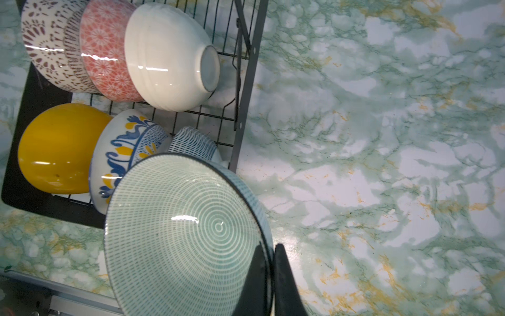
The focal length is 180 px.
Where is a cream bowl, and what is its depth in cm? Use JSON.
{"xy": [171, 54], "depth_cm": 18.4}
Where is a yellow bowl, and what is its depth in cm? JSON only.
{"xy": [60, 136], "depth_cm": 19.2}
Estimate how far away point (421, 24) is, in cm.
28.2
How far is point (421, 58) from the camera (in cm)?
28.1
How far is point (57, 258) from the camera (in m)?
0.292
